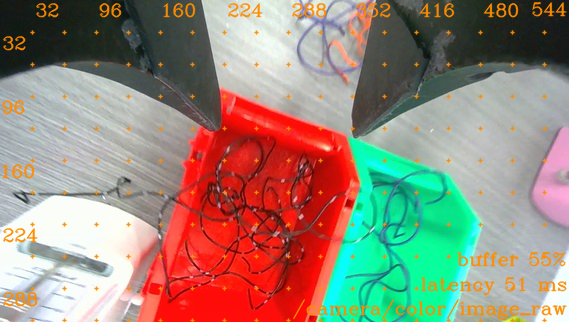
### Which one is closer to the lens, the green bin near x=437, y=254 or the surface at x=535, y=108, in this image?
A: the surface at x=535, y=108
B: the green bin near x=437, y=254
B

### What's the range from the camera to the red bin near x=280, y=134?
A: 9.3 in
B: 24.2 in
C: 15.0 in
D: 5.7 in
A

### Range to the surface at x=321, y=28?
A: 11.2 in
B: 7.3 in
A

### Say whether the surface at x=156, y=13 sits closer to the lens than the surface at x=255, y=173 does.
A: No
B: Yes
B

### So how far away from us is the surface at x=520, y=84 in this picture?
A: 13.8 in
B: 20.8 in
A

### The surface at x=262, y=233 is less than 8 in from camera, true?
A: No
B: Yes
A

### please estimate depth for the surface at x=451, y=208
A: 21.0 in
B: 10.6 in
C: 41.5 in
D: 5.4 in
B

